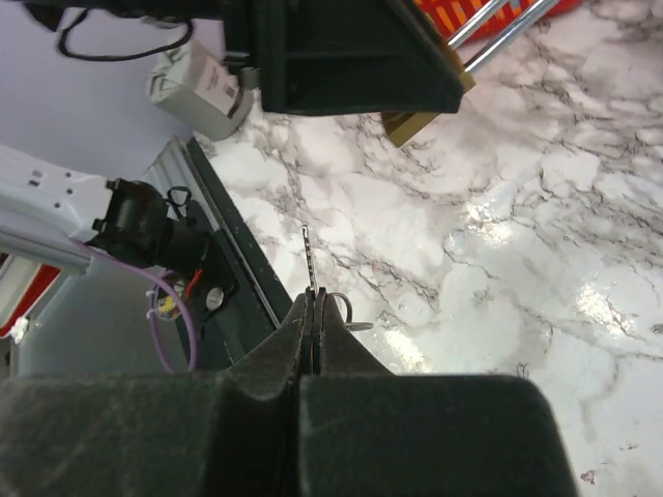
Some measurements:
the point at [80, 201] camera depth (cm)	40.5
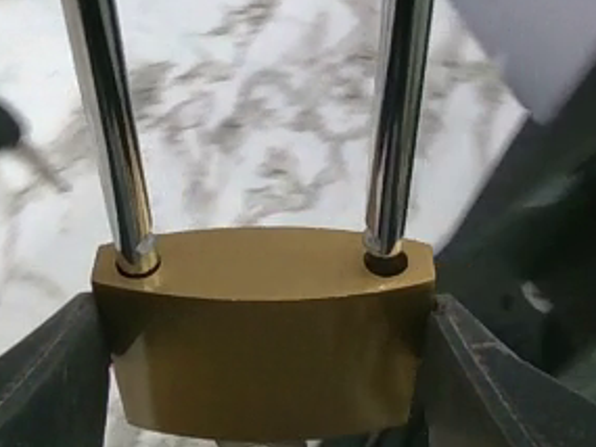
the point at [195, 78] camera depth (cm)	47.1
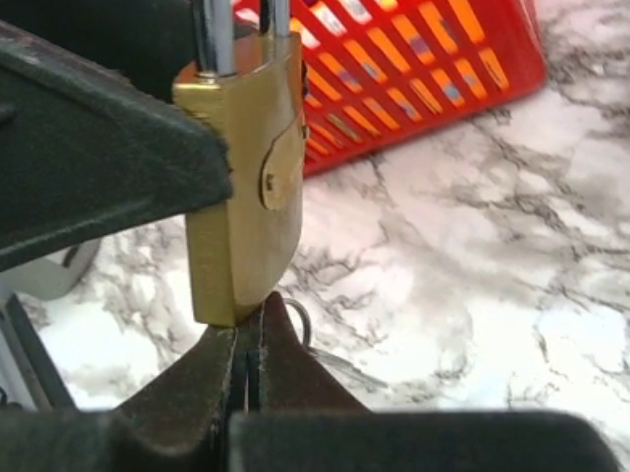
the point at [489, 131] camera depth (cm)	39.9
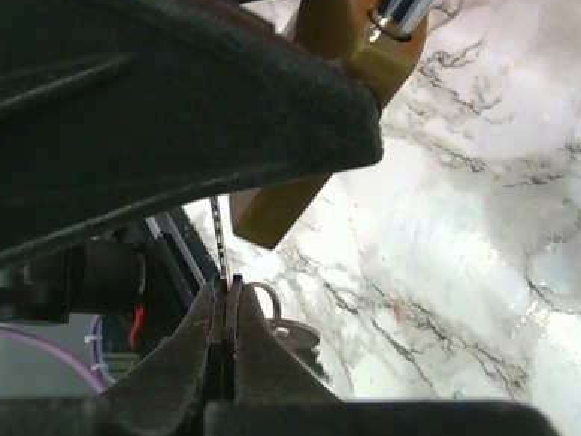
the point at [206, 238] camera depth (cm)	44.3
